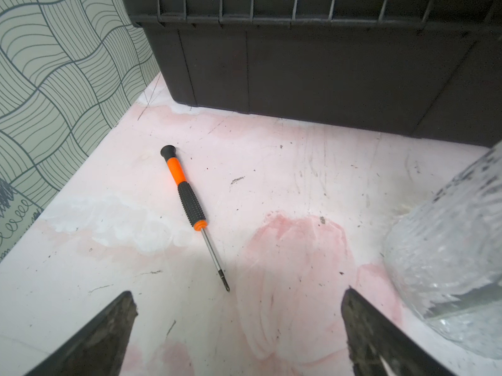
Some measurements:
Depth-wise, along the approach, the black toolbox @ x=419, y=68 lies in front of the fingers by 4.8 in.
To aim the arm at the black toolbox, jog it 5.6 in right and 3.5 in up.
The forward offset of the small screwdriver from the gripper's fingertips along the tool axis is 3.6 in.
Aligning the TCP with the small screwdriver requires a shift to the left.
